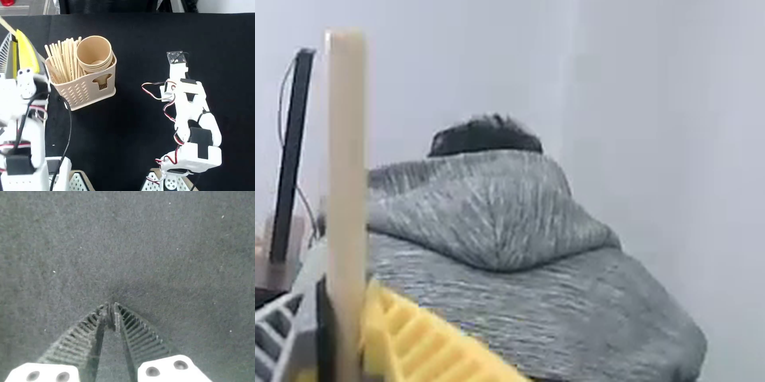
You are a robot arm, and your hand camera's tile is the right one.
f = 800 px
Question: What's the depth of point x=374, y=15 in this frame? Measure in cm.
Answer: 200.9 centimeters.

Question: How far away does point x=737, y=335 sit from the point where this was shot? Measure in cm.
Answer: 152.5 centimeters.

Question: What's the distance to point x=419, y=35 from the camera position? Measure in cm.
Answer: 203.9 centimeters.

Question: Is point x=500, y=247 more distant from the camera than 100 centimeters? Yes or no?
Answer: No.

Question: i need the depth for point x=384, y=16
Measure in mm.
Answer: 2015 millimeters.

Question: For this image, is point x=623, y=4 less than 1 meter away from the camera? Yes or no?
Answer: No.

